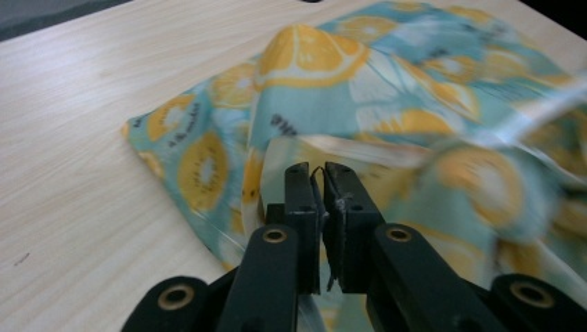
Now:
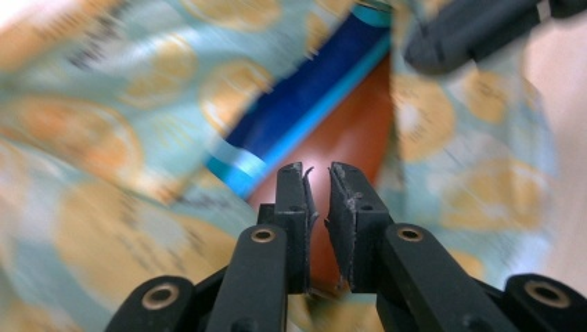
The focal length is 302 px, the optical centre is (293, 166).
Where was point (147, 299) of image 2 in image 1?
on the gripper
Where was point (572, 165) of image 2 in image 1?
out of view
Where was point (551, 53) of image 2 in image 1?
out of view
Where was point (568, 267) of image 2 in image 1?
out of view
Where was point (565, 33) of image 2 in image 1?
out of view
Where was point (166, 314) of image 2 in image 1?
on the gripper
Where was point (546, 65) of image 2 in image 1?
out of view
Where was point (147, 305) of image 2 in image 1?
on the gripper
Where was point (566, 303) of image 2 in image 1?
on the gripper
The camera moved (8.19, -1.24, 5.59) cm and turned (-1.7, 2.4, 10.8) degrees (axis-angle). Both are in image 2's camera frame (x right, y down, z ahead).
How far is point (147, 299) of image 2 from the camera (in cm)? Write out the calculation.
In image 1: it moves with the camera, so can't triangulate
Estimated depth: about 5.6 cm
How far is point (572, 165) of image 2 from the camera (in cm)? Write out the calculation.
In image 1: out of view, so can't triangulate
Estimated depth: about 21.3 cm
